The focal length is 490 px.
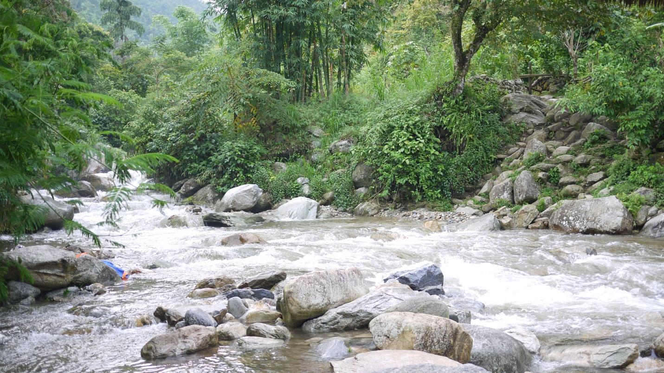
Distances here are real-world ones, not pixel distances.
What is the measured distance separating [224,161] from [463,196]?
708 centimetres

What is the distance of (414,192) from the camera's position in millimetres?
12477

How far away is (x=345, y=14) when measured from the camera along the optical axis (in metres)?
17.0

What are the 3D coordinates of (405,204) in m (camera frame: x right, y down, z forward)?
(1.92, 0.48, 12.83)

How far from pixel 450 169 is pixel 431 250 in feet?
15.0

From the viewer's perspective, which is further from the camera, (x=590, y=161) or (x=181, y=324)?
(x=590, y=161)

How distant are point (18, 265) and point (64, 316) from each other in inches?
90.5

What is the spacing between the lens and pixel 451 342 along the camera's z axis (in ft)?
12.2

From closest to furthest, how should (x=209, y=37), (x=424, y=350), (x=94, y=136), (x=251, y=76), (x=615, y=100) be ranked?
(x=424, y=350)
(x=94, y=136)
(x=615, y=100)
(x=251, y=76)
(x=209, y=37)

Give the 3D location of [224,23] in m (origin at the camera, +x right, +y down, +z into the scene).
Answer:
(-4.01, -6.05, 18.20)

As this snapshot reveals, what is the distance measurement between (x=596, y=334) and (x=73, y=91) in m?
4.55

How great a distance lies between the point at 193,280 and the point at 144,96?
2271 centimetres

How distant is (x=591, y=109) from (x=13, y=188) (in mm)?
10537

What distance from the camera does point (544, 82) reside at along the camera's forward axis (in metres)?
16.2

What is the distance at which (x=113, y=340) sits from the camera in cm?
433

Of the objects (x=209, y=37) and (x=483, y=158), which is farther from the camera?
(x=209, y=37)

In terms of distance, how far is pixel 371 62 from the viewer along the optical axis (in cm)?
2102

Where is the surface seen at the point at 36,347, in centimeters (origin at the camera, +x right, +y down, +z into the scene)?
(-251, 137, 415)

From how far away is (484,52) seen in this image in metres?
14.0

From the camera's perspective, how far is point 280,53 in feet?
56.9

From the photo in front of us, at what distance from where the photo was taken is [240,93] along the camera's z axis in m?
15.3

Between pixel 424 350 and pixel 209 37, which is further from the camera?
pixel 209 37

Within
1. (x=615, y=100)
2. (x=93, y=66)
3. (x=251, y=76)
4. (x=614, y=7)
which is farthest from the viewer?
(x=251, y=76)
